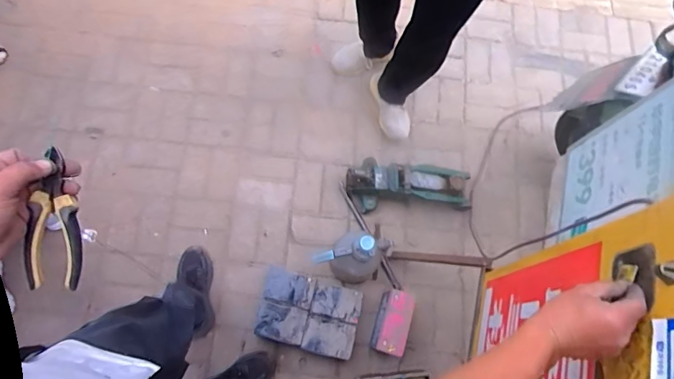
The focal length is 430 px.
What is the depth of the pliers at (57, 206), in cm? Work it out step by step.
Edges: (65, 161), (65, 287)
True span across the view: about 13.9 cm
Span in pixels = 287 - 161 = 126 px
Depth = focal length * true span / span in pixels = 430 * 13.9 / 126 = 47.4 cm
